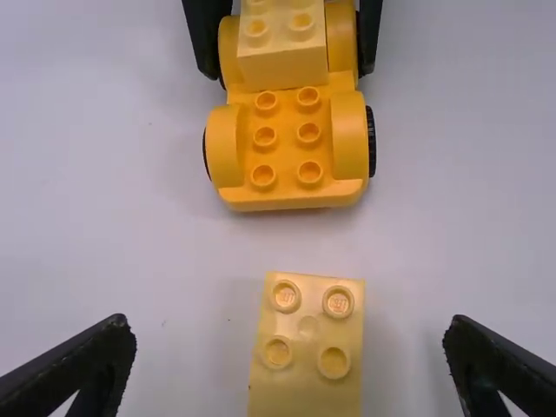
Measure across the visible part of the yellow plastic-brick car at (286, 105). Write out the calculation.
Actual span ≈ 5.2 cm
Edge pixels: (223, 105), (365, 105)
Span in the image = 365 - 223 = 142 px
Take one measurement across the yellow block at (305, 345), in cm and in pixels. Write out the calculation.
Actual span ≈ 3.1 cm
Edge pixels: (256, 344), (362, 348)
Span in the image = √((362 - 256)² + (348 - 344)²) = 106 px
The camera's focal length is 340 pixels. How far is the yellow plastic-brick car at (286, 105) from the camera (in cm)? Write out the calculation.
Distance from the camera = focal length · actual span / span in the image = 340 · 5.2 / 142 = 12.5 cm
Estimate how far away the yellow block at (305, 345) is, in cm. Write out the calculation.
Distance from the camera = focal length · actual span / span in the image = 340 · 3.1 / 106 = 9.9 cm
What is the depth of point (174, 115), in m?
0.164
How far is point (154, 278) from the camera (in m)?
0.134
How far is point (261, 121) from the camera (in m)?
0.130
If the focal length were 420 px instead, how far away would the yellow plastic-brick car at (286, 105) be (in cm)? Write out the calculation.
Distance from the camera = focal length · actual span / span in the image = 420 · 5.2 / 142 = 15.4 cm
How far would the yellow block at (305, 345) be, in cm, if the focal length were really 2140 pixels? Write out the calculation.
Distance from the camera = focal length · actual span / span in the image = 2140 · 3.1 / 106 = 62.6 cm
